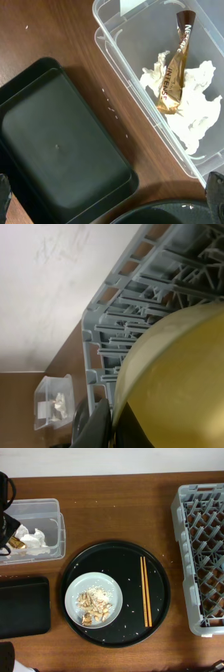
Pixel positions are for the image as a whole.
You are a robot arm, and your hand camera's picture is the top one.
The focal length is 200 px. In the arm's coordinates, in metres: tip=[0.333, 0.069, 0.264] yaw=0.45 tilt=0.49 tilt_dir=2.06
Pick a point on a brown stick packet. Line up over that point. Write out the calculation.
Brown stick packet: pixel (175, 68)
Where the gripper would land: (112, 136)
Offset right in the image ≈ 0.103 m
Offset up in the image ≈ 0.116 m
Image right, in the arm's axes = (cos(yaw), sin(yaw)) = (cos(0.45), sin(0.45)) = (0.900, 0.435)
Image up, in the arm's axes = (-sin(yaw), cos(yaw)) = (-0.435, 0.900)
Move = offset right × image right + offset up × image up = 0.103 × (0.900, 0.435) + 0.116 × (-0.435, 0.900) = (0.042, 0.149) m
Goal = tip + move = (0.333, 0.069) + (0.042, 0.149) = (0.375, 0.218) m
Length of the move = √(0.042² + 0.149²) = 0.155 m
Lined up before moving (within 0.02 m)? 0.155 ≥ 0.02, so no
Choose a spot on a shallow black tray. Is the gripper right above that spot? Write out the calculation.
Shallow black tray: pixel (60, 149)
Where the gripper would land: (112, 136)
Offset right in the image ≈ -0.094 m
Offset up in the image ≈ -0.025 m
Image right, in the arm's axes = (cos(yaw), sin(yaw)) = (cos(0.45), sin(0.45)) = (0.900, 0.435)
Image up, in the arm's axes = (-sin(yaw), cos(yaw)) = (-0.435, 0.900)
Move = offset right × image right + offset up × image up = -0.094 × (0.900, 0.435) + (-0.025) × (-0.435, 0.900) = (-0.074, -0.063) m
Goal = tip + move = (0.333, 0.069) + (-0.074, -0.063) = (0.259, 0.006) m
Length of the move = √((-0.074)² + (-0.063)²) = 0.097 m
Lined up (within 0.02 m)? 0.097 ≥ 0.02, so no
